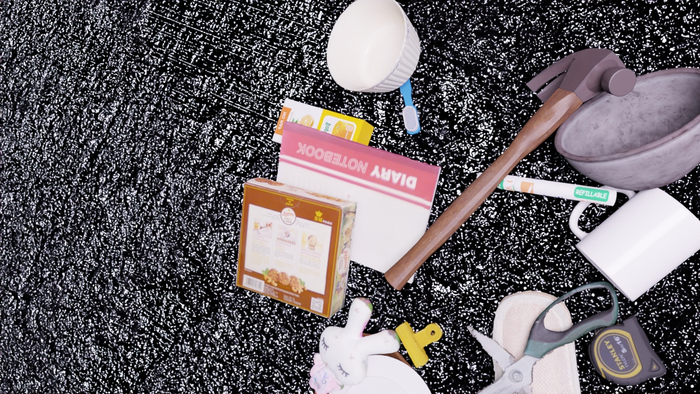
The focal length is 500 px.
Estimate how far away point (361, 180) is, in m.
0.614
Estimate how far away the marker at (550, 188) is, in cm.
54.2
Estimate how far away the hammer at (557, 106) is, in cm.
53.4
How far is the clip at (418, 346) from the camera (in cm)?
59.6
